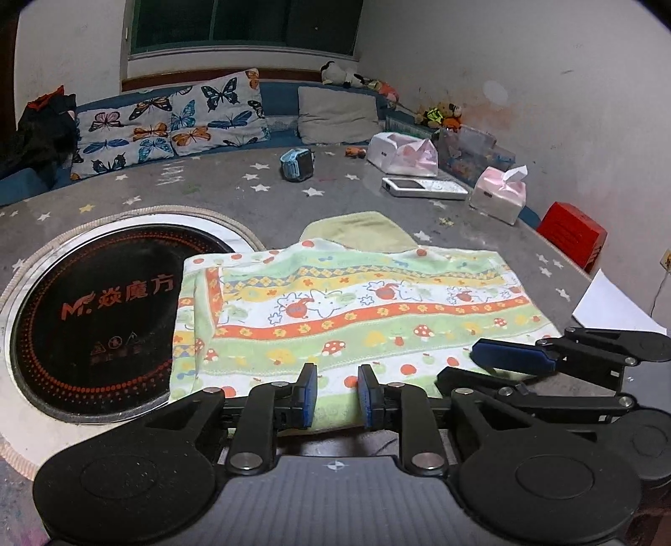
Depth check: which is nearer the camera, the spot at (323, 74) or the spot at (434, 329)?
Answer:
That would be the spot at (434, 329).
Can you tell if the spot at (105, 248) is closer to the camera than the spot at (355, 67)? Yes or no?
Answer:
yes
Which is closer: the spot at (369, 75), the spot at (563, 166)?
Answer:
The spot at (563, 166).
Give me the range from the camera to the spot at (496, 368).
Answer:
It's roughly 0.18 meters from the lens.
